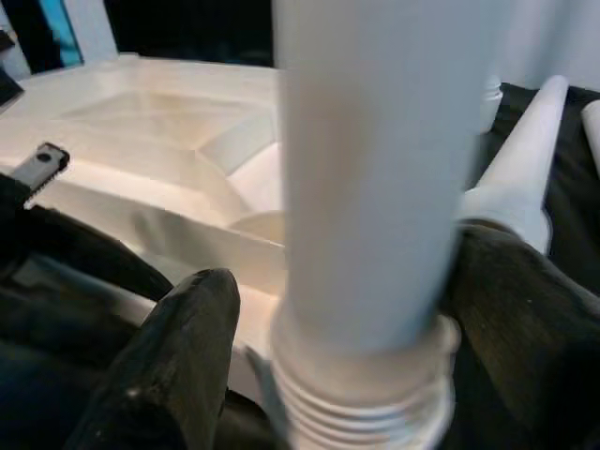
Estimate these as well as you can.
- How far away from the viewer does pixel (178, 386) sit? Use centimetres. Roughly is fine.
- 6 cm
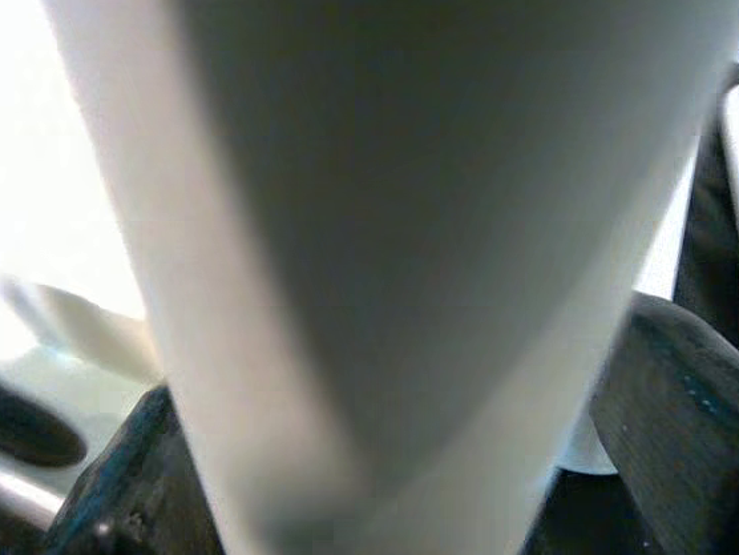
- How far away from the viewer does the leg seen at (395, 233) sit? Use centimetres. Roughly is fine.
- 6 cm
